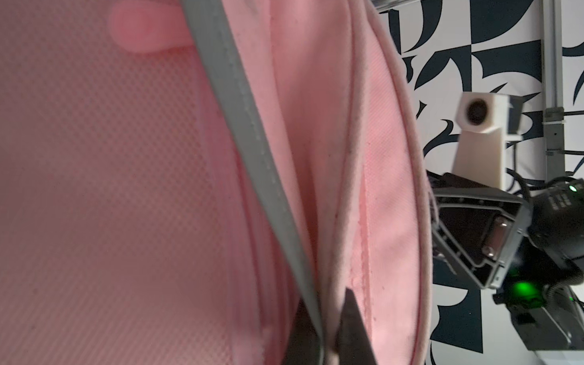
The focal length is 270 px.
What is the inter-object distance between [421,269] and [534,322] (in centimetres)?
20.6

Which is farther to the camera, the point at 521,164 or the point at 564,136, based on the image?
the point at 521,164

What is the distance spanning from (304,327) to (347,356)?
0.041ft

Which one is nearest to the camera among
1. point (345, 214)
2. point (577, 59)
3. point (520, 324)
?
point (345, 214)

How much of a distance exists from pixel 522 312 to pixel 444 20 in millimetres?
631

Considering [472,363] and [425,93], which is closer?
[425,93]

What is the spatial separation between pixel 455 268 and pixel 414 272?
85mm

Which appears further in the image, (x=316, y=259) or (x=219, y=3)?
(x=316, y=259)

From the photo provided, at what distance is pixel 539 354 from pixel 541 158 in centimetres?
49.4

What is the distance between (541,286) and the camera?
22.5 centimetres

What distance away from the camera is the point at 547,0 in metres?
0.463

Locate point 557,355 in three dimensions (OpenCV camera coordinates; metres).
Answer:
(0.244, 0.149, 0.233)

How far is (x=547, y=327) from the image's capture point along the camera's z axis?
0.737 ft

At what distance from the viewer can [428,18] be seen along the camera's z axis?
0.611 metres

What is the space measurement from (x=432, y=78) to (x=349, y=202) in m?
0.703

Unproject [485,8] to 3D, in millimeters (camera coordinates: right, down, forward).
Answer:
(453, -381, 541)

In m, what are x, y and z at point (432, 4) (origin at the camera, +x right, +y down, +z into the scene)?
(0.355, -0.420, 0.601)

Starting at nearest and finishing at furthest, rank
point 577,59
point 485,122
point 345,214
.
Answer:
1. point 345,214
2. point 485,122
3. point 577,59

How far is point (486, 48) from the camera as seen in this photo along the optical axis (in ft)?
1.823

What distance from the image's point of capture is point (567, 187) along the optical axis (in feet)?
0.669

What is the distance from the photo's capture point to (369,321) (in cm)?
11.5

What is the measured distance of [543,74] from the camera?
19.84 inches

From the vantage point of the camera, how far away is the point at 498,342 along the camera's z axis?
0.668 m
